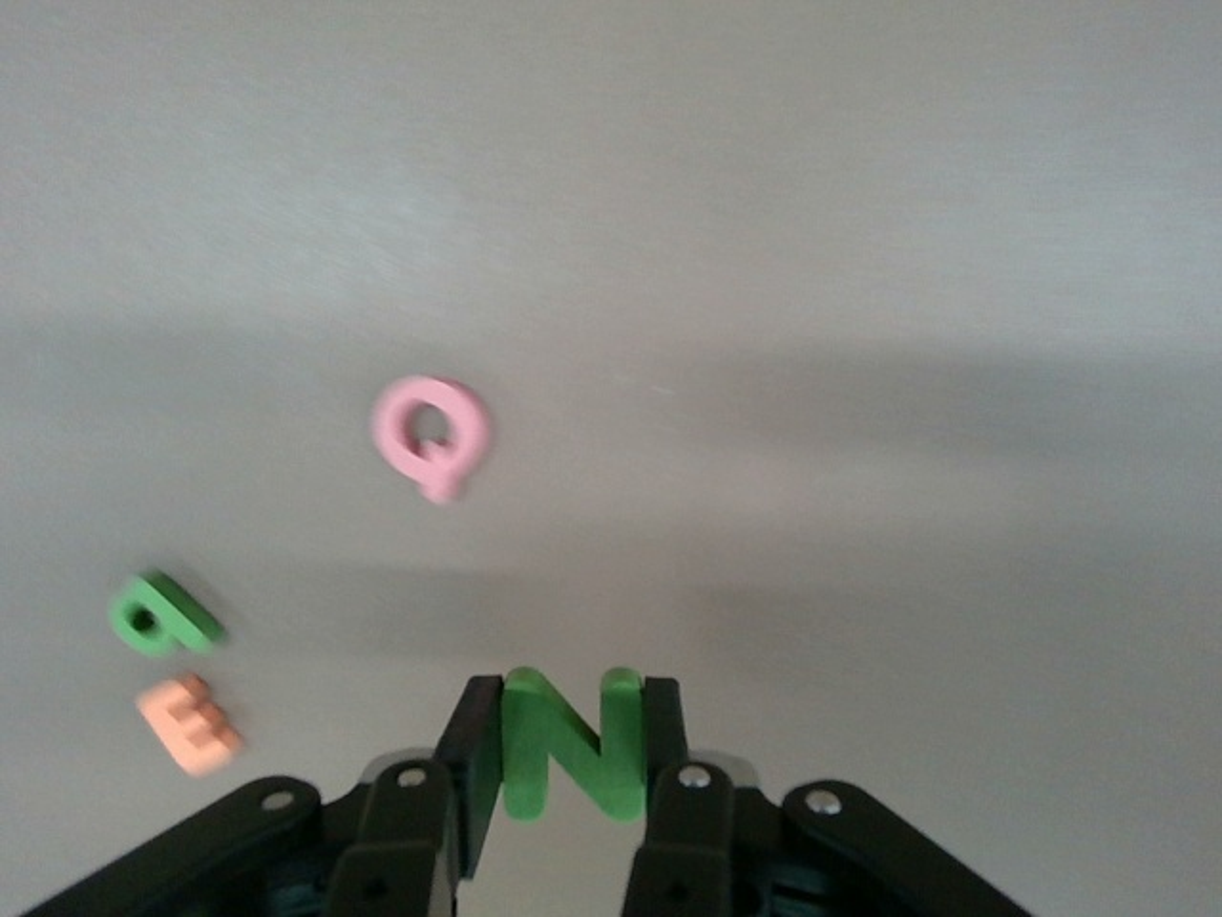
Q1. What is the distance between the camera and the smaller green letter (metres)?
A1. 0.251

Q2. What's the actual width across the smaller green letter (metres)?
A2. 0.031

